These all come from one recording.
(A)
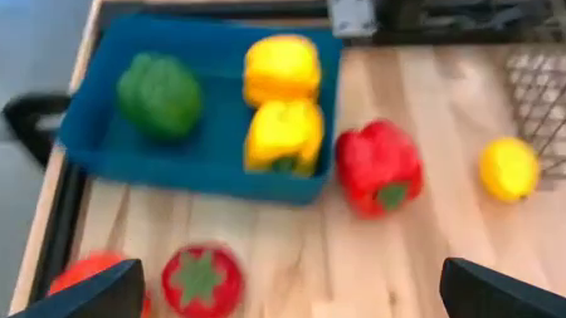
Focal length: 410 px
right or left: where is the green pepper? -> left
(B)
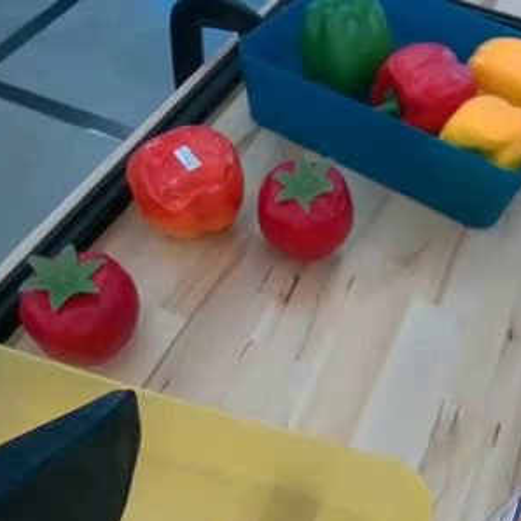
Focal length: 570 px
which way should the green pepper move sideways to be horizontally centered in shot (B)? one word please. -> left
